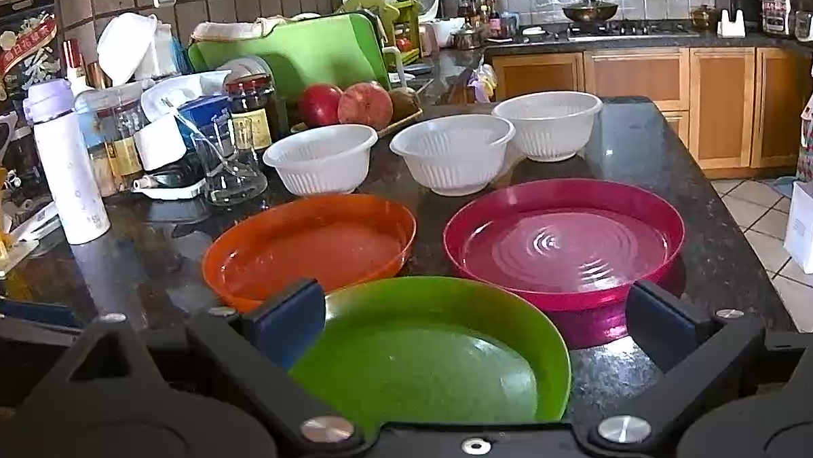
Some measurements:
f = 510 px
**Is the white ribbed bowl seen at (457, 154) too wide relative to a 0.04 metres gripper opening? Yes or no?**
yes

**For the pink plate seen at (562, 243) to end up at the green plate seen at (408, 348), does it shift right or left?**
left

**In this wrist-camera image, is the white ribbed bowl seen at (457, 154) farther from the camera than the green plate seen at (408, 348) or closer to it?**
farther

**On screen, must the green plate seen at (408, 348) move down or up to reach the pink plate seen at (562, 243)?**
up

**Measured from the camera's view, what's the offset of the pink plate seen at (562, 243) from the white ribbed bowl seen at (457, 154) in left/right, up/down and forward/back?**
0.087 metres to the right, 0.072 metres down, 0.071 metres back

